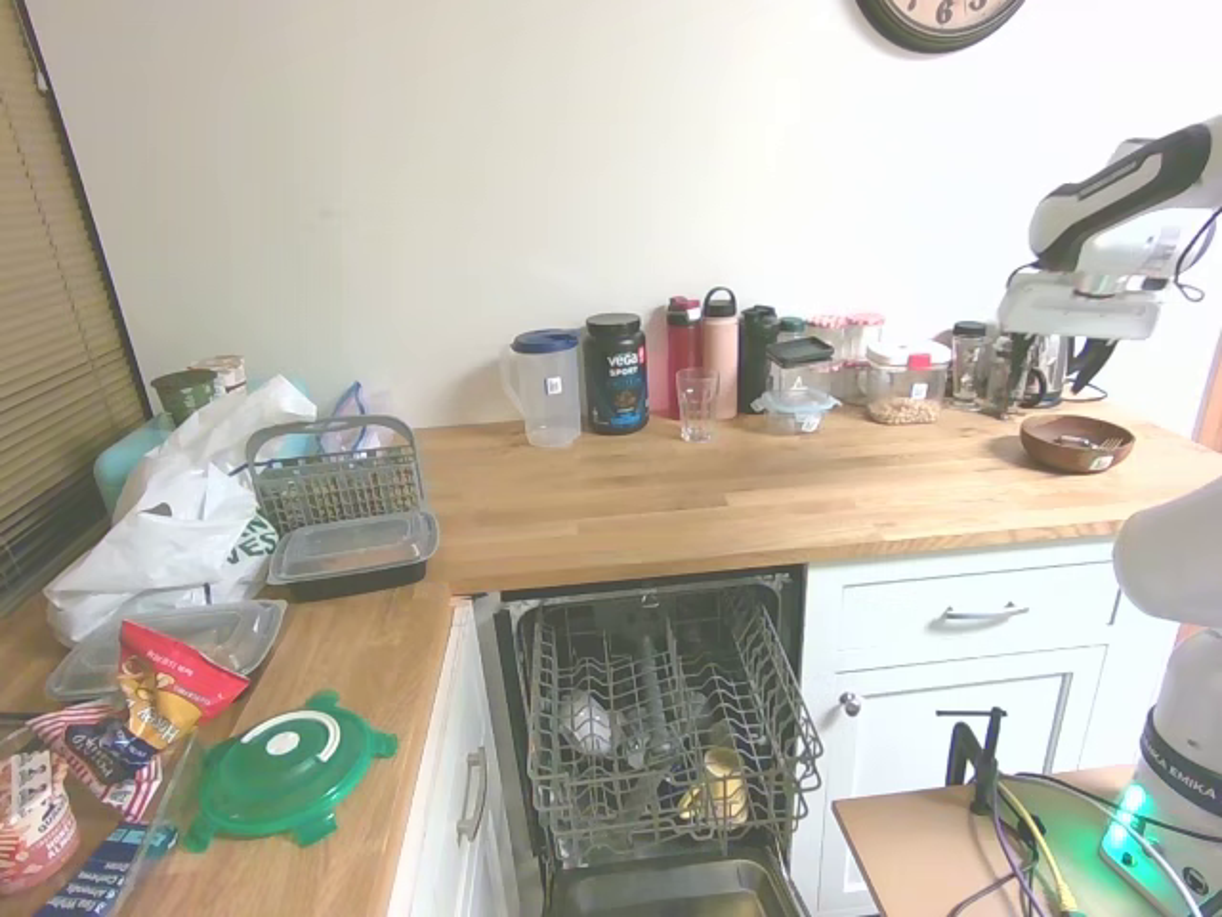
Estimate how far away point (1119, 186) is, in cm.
76.5
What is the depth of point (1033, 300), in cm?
102.5
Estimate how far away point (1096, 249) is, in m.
0.854
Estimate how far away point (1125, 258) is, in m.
0.858
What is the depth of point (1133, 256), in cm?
85.5
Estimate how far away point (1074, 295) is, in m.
1.009
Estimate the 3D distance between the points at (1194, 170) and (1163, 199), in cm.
3.9
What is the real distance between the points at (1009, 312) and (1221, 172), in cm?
37.1
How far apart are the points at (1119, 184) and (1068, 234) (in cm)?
8.4
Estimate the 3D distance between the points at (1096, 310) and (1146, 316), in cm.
6.3
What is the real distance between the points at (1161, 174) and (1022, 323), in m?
0.348
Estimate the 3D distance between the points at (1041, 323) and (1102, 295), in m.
0.077
